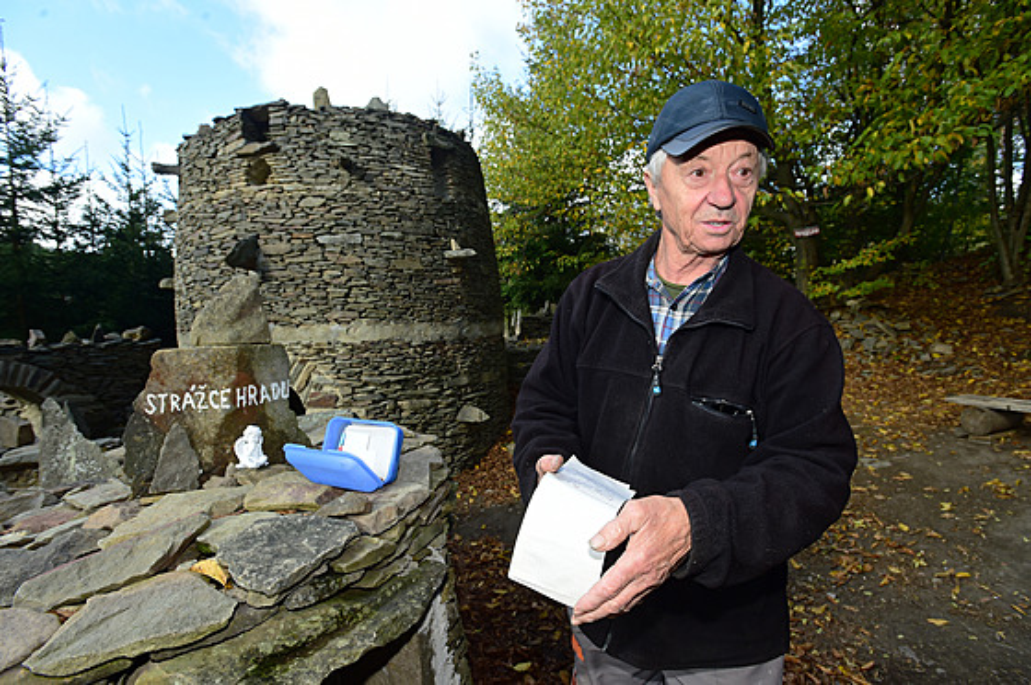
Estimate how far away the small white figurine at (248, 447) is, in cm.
267.6
